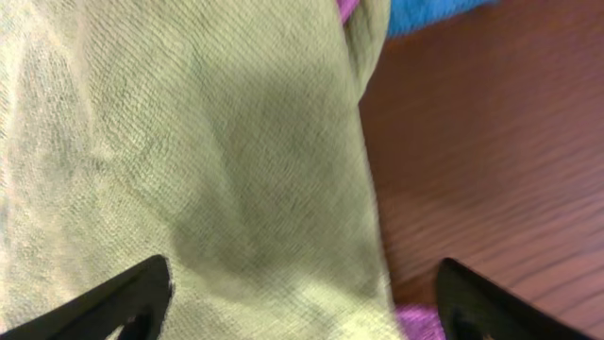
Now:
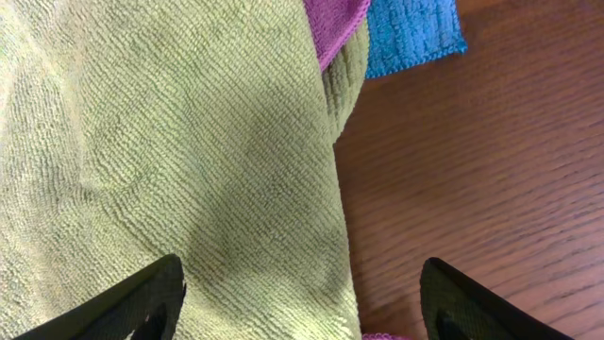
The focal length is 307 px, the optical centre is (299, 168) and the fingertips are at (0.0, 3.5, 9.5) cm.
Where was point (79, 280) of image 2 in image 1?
[99, 253]
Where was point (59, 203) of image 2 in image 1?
[73, 175]
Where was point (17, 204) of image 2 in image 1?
[33, 179]
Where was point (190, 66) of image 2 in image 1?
[198, 19]
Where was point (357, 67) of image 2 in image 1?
[378, 21]
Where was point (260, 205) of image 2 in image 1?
[279, 168]
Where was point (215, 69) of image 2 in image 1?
[226, 20]
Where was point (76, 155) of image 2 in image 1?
[87, 125]
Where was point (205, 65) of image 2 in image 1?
[214, 17]
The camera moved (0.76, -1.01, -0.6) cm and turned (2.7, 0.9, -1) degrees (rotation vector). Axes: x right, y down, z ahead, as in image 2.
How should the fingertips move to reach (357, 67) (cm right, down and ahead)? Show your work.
Same point in image 1: (378, 21)
Lens distortion: small
Corrected for the turn = (378, 21) rotated by (-2.7, -0.9, 1) degrees = (374, 40)
Parallax in y = 40 − 67 = -27 px
Pixels from centre = 40 − 168 = -128 px
Depth = (focal length × move down − pixels from centre × move ahead) ÷ parallax = (307 × (-1.01) − (-128) × (-0.6)) ÷ (-27) = (-310.07 − 76.8) ÷ (-27) = -386.87 ÷ (-27) = 14.3 cm
Right of the camera = (x − centre x) × depth ÷ focal length = (357 − 299) × 14.3 ÷ 307 = 2.7 cm
Down from the camera = (y − centre y) × depth ÷ focal length = (67 − 168) × 14.3 ÷ 307 = -4.7 cm
From the fingertips = (right, down, depth) − fingertips = (2.7, -4.7, 14.3) − (0.0, 3.5, 9.5) = (2.7, -8.2, 4.8) cm
Between the fingers? no
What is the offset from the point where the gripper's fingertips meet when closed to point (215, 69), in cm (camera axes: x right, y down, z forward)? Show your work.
Same point in image 1: (226, 20)
Lens distortion: small
Corrected for the turn = (226, 20) rotated by (-2.7, -0.9, 1) degrees = (225, 36)
Parallax in y = 36 − 69 = -33 px
Pixels from centre = 36 − 168 = -132 px
Depth = (focal length × move down − pixels from centre × move ahead) ÷ parallax = (307 × (-1.01) − (-132) × (-0.6)) ÷ (-33) = (-310.07 − 79.2) ÷ (-33) = -389.27 ÷ (-33) = 11.8 cm
Right of the camera = (x − centre x) × depth ÷ focal length = (215 − 299) × 11.8 ÷ 307 = -3.2 cm
Down from the camera = (y − centre y) × depth ÷ focal length = (69 − 168) × 11.8 ÷ 307 = -3.8 cm
From the fingertips = (right, down, depth) − fingertips = (-3.2, -3.8, 11.8) − (0.0, 3.5, 9.5) = (-3.2, -7.3, 2.3) cm
Between the fingers? no
